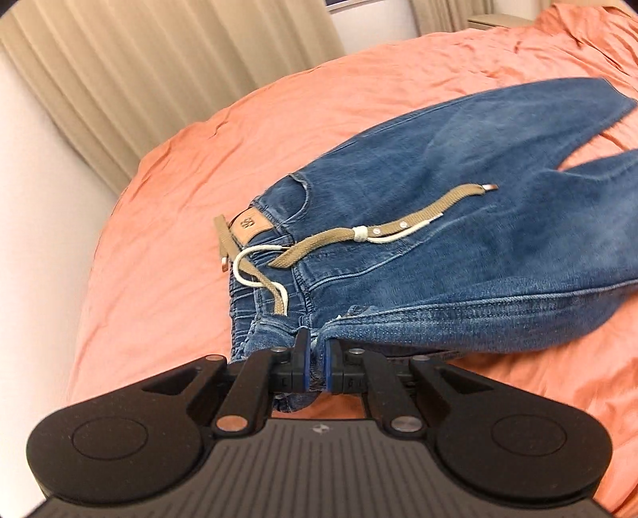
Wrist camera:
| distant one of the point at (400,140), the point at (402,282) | The point at (400,140) |
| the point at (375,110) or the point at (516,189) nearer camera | The point at (516,189) |
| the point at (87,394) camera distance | 12.9 inches |
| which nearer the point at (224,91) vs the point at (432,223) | The point at (432,223) |
